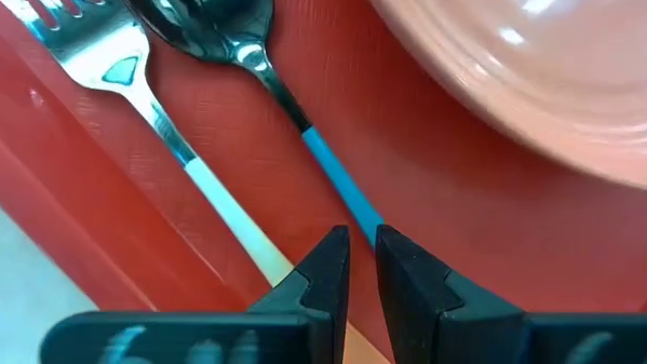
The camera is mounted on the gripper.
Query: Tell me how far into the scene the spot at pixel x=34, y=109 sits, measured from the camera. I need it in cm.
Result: 10
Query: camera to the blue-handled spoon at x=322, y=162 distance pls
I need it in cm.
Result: 12
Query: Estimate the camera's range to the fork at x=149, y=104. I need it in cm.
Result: 11
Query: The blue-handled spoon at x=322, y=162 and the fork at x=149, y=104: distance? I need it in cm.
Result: 6
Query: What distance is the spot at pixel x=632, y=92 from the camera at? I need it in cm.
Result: 13
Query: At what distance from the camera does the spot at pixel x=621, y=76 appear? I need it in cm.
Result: 13
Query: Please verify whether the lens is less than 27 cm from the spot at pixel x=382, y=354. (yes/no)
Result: yes
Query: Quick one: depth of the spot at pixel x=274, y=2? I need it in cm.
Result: 12
